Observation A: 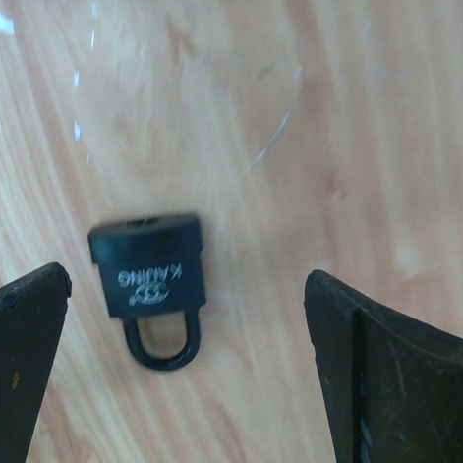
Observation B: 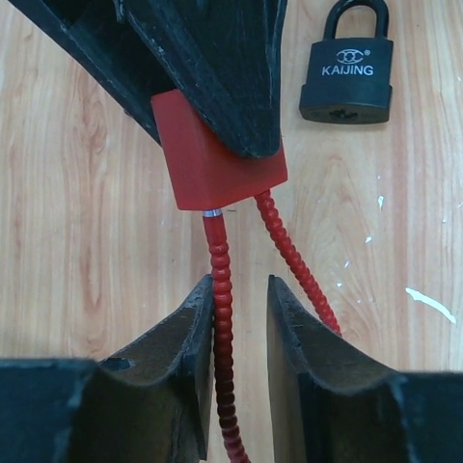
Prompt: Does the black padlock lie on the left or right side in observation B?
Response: right

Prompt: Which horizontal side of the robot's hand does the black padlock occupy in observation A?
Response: left

